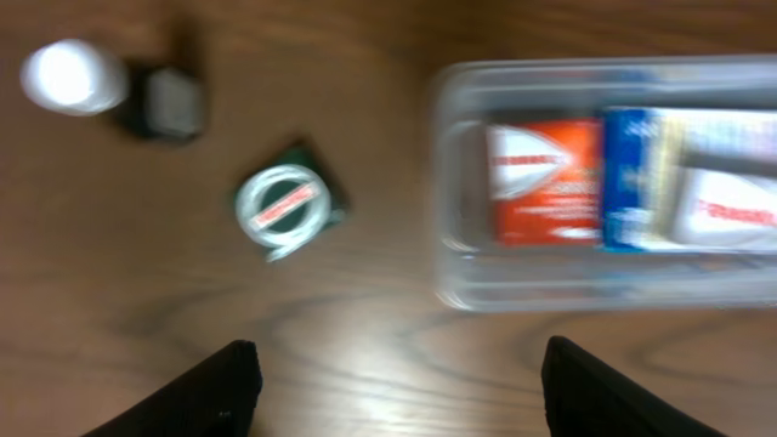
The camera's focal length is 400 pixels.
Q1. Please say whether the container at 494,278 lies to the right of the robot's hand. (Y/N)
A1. Y

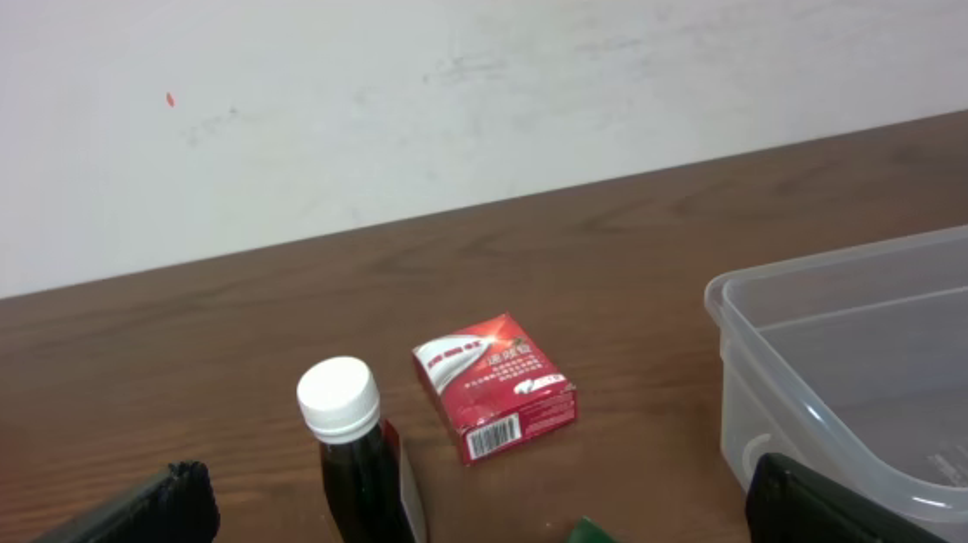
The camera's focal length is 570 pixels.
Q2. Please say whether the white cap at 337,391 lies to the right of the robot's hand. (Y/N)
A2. N

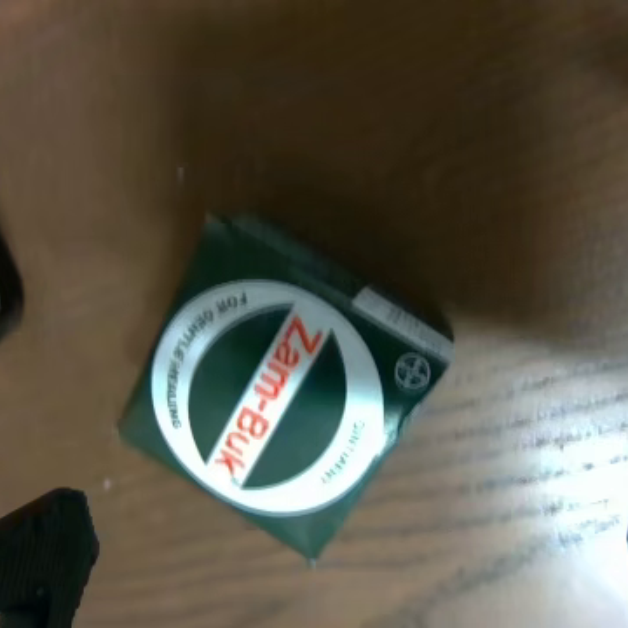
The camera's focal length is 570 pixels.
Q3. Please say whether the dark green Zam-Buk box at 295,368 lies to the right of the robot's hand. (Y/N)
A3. N

